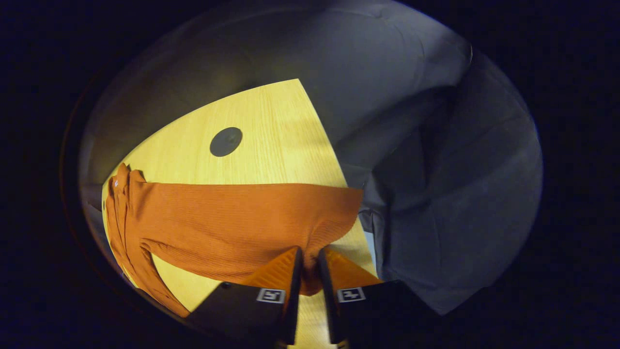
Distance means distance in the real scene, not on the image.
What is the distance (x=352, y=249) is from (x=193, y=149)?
284mm

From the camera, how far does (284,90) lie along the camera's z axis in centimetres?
24.2

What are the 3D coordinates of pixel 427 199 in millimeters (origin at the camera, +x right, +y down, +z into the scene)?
(364, 76, 382)

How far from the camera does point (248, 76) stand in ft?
0.730

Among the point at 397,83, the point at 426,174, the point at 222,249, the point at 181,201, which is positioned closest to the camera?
the point at 222,249

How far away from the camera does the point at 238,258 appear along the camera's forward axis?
13.6cm

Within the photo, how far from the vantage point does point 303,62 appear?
206mm

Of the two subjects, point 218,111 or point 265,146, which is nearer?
point 265,146

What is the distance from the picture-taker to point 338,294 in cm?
6.2

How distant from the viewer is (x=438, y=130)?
287 mm

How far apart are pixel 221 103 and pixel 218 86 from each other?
0.046m

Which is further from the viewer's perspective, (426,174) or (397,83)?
(426,174)

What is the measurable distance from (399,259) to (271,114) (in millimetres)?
714

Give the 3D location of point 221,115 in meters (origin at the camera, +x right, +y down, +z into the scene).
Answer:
(-0.163, -0.129, 0.227)

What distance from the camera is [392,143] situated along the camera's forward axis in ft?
1.556

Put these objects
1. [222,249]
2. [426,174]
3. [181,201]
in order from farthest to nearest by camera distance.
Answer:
[426,174] → [181,201] → [222,249]

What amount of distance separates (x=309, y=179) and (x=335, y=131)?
268mm

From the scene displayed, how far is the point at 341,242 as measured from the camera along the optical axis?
0.149 m

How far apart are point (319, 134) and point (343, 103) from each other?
0.520 feet

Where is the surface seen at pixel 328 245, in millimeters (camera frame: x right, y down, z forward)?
(18, 79, 147)

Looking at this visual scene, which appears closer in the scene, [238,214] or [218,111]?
[238,214]

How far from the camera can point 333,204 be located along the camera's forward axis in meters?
0.161

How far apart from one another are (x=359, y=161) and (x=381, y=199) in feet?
0.754
